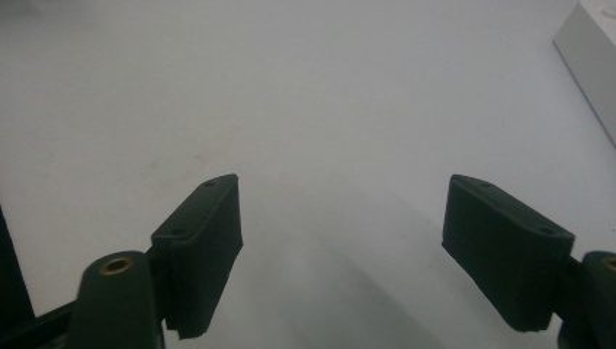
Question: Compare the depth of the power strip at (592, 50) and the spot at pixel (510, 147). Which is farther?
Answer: The power strip at (592, 50)

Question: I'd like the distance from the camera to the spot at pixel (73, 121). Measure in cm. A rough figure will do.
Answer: 19 cm

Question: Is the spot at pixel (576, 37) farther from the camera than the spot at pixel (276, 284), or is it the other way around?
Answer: The spot at pixel (576, 37)

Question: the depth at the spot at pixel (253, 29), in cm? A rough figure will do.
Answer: 27 cm

